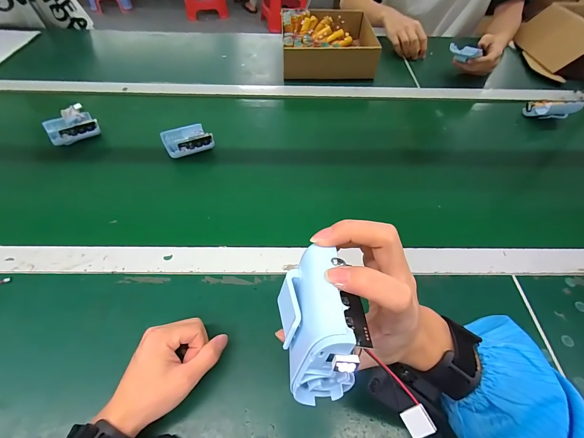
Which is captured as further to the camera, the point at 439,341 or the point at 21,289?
the point at 21,289

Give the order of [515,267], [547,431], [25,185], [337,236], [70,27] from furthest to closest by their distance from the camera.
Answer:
[25,185]
[70,27]
[515,267]
[547,431]
[337,236]

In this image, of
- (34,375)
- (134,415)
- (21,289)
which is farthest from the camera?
(21,289)

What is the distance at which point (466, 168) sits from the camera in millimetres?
964

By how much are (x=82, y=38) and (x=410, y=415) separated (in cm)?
121.7

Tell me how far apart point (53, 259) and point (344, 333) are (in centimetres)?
44.1

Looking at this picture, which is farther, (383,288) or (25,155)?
(25,155)

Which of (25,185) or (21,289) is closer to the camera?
(21,289)

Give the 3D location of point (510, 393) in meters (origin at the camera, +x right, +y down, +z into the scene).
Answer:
(0.166, 0.132, 0.226)

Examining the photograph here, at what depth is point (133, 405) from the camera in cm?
26.5

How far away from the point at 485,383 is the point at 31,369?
458 millimetres

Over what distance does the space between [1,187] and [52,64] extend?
1.365ft

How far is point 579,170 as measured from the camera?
1209 mm

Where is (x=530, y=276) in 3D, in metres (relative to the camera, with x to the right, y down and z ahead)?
(0.330, 0.080, 0.410)

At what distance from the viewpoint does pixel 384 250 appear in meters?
0.192

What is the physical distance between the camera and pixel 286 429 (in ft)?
1.011

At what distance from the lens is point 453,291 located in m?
0.401

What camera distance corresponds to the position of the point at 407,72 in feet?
2.467

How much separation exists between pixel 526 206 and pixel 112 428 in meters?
1.070

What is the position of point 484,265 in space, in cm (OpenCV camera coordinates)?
(27.8, 6.7, 42.6)

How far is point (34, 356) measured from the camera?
34.3 centimetres

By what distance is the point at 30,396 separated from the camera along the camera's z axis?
12.57 inches

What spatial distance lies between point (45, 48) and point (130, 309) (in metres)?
0.969
